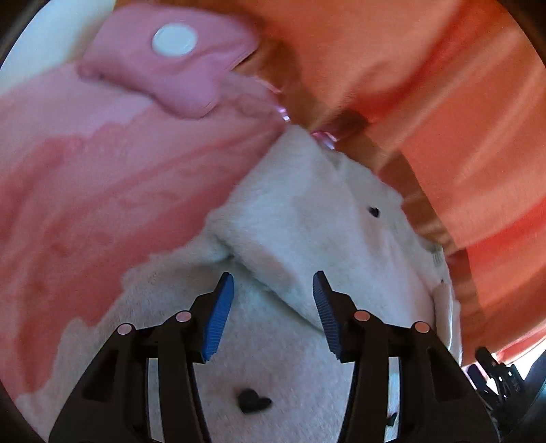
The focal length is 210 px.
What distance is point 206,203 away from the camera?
0.552ft

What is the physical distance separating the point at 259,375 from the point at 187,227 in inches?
4.71

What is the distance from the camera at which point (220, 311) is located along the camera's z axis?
0.089 meters

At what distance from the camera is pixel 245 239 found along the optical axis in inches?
5.48

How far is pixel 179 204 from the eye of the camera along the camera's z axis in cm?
15.4

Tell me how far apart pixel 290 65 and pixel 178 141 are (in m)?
0.197

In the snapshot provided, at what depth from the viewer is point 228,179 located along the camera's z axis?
0.193 metres

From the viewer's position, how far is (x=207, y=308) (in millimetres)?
82

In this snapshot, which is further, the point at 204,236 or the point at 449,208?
the point at 449,208

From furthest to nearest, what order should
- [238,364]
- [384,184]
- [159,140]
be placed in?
[384,184] → [159,140] → [238,364]

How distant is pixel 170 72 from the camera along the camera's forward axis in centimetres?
17.2

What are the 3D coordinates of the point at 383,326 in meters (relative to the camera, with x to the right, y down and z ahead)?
(0.043, 0.040, 0.066)

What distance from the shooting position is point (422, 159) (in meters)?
0.250

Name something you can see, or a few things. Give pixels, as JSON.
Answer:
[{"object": "small white fuzzy garment", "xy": [307, 222]}, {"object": "white round button", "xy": [174, 39]}]

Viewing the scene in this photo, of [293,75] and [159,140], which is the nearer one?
[159,140]

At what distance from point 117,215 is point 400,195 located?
393 mm

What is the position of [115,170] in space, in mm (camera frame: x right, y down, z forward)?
(-128, -44, 132)

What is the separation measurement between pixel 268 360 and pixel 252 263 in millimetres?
71
